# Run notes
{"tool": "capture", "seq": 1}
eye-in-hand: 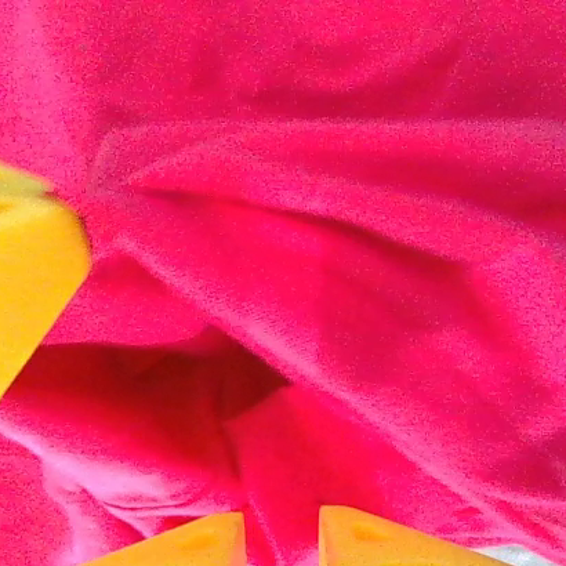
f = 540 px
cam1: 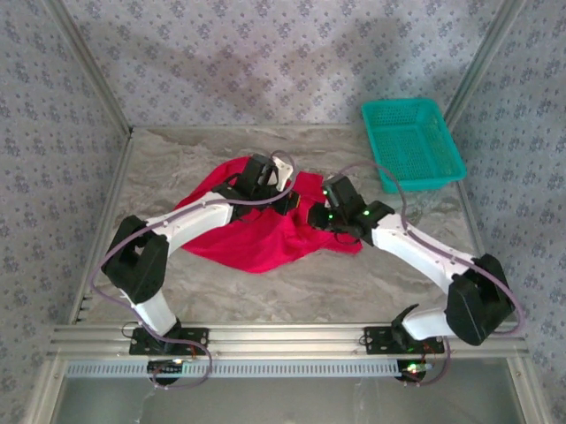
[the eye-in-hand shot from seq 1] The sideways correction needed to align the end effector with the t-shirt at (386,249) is 20 millimeters right.
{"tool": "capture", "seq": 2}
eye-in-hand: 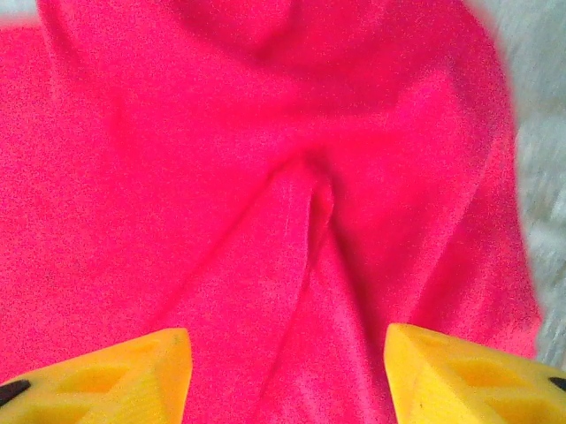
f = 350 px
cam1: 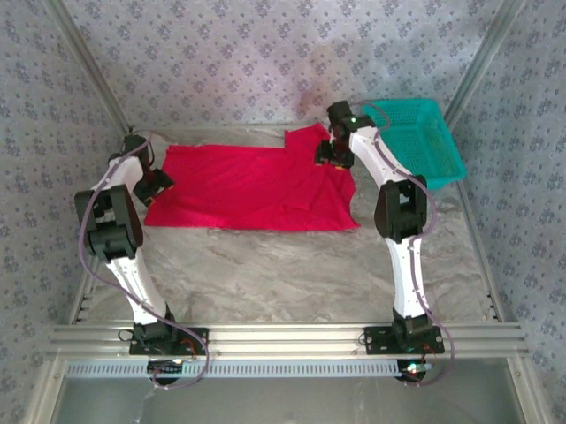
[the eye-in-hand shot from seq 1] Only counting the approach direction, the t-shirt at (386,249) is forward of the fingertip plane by 33 millimeters.
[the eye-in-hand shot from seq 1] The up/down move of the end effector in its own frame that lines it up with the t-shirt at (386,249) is 41 millimeters up.
